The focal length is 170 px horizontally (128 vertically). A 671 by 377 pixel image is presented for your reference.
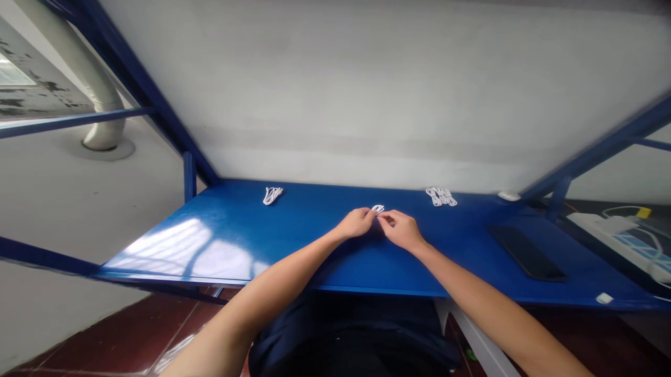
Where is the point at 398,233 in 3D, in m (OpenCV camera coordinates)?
(0.122, 0.126, 0.357)

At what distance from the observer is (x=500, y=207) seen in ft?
1.91

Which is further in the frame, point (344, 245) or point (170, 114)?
point (170, 114)

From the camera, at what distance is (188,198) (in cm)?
55.5

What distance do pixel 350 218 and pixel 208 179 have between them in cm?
56.0

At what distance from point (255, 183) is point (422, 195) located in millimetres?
603

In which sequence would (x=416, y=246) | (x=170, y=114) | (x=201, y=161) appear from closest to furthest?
(x=416, y=246)
(x=170, y=114)
(x=201, y=161)

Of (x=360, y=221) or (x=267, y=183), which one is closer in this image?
(x=360, y=221)

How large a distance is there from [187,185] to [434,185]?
0.83 meters

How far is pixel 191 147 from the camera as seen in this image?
1.689 ft

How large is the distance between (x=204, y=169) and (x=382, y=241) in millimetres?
639

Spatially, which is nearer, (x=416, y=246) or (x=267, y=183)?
(x=416, y=246)

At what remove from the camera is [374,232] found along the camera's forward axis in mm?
384

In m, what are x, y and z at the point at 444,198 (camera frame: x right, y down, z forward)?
(0.351, 0.044, 0.572)

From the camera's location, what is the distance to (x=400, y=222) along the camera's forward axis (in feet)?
1.19

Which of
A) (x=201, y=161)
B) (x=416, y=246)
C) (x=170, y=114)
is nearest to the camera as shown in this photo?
(x=416, y=246)

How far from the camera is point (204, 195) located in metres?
0.56

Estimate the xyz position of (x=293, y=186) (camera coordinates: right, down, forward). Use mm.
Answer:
(-169, -9, 592)

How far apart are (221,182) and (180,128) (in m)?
0.25

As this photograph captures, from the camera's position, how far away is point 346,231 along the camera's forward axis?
0.35 meters

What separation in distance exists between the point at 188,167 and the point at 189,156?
0.04m

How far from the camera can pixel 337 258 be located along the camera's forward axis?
0.34 m

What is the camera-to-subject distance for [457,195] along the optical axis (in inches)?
23.29
